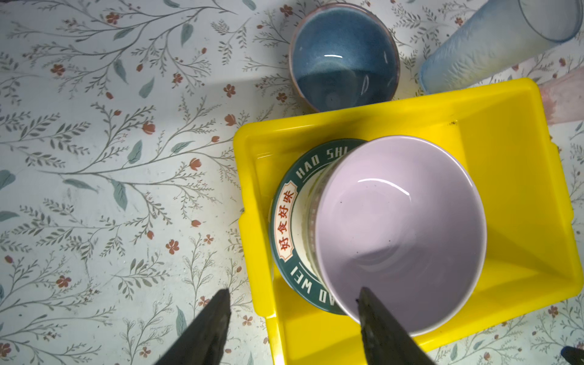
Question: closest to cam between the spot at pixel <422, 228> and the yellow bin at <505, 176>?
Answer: Should be the spot at pixel <422, 228>.

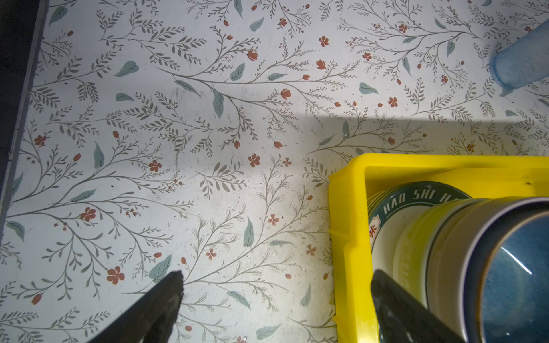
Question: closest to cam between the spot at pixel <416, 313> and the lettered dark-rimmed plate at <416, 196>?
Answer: Should be the spot at pixel <416, 313>.

